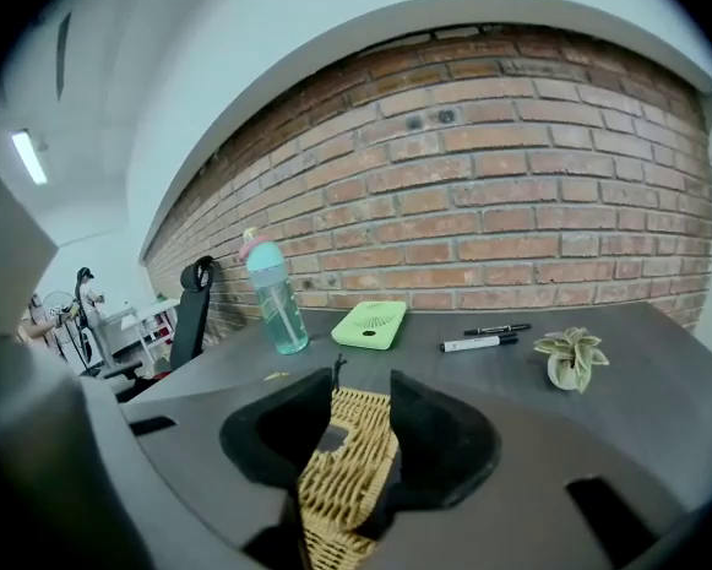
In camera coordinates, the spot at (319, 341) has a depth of 426 mm.
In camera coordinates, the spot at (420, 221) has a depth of 389 mm.
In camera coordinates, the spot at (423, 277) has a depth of 429 mm.
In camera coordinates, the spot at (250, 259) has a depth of 333 mm.
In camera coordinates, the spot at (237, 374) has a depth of 344 mm.
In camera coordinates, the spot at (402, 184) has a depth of 377 mm.
